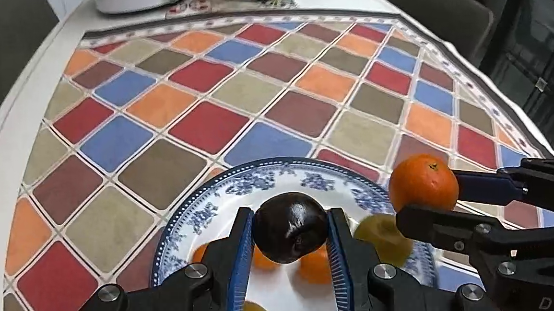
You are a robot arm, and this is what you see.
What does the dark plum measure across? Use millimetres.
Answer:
29 millimetres
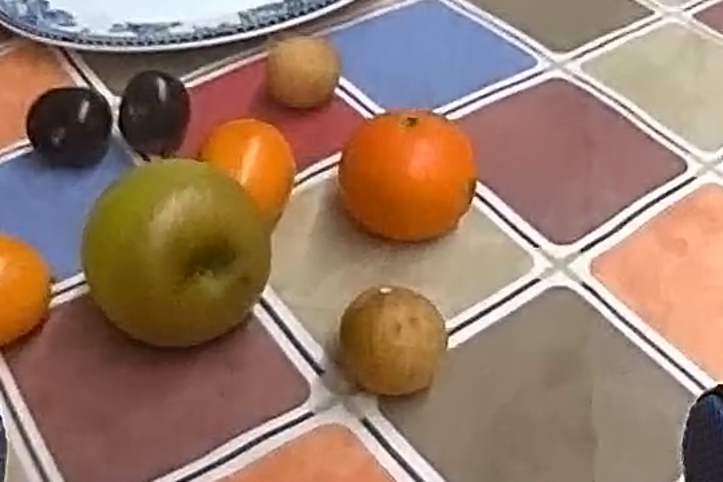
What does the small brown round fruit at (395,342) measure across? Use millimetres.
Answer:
26 millimetres
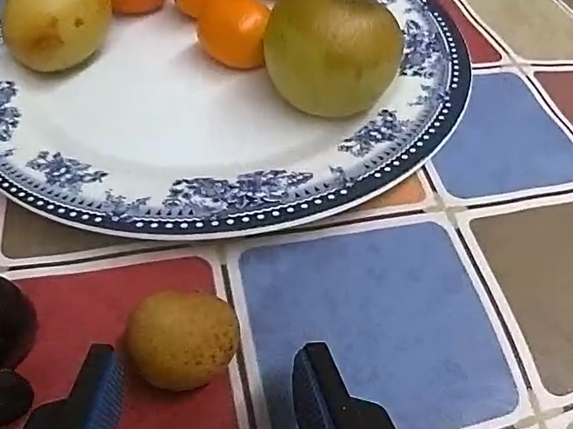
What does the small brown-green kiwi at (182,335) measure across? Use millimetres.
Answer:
27 millimetres
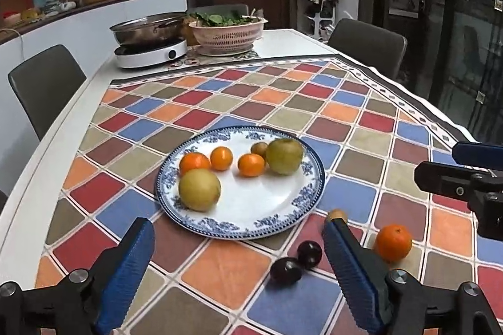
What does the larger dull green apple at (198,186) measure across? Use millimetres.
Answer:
47 millimetres
